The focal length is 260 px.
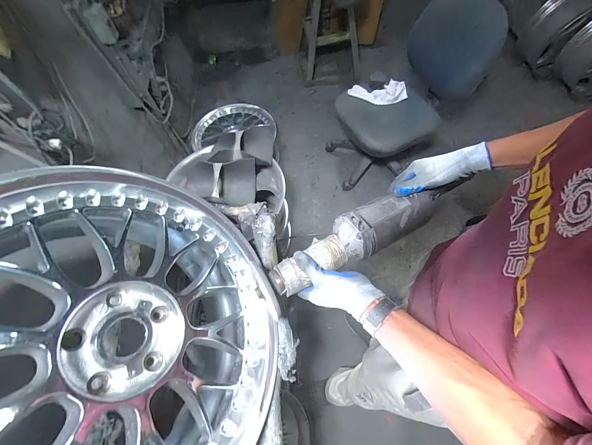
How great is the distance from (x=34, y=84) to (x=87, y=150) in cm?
18.8

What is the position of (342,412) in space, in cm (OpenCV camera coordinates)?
(18.6, 75.9, 104.2)

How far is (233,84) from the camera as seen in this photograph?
1.75 metres

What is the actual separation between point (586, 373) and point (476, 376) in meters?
0.17

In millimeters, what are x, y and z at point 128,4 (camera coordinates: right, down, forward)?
(-793, -1028, 1232)

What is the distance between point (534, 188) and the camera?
257mm

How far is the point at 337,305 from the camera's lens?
0.43 m

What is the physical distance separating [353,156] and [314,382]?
116.7 cm

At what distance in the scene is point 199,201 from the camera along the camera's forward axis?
491 millimetres

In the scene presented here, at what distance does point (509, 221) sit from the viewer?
0.945 ft

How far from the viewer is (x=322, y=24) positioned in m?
1.57

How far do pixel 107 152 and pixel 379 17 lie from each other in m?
1.79

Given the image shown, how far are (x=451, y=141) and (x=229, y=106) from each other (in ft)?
5.09

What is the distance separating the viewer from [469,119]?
1818 mm

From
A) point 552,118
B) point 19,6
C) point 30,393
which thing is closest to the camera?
point 30,393

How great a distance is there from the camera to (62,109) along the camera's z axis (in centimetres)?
74.8

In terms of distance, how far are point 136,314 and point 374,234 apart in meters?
0.41

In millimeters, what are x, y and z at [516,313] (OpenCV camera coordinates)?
(192, 79, 227)

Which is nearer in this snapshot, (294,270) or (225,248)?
(294,270)

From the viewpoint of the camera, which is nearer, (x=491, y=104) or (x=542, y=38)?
(x=542, y=38)

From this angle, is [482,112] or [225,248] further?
[482,112]

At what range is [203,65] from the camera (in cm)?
165.1

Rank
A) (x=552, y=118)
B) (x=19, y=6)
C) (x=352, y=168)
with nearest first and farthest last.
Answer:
(x=19, y=6)
(x=352, y=168)
(x=552, y=118)
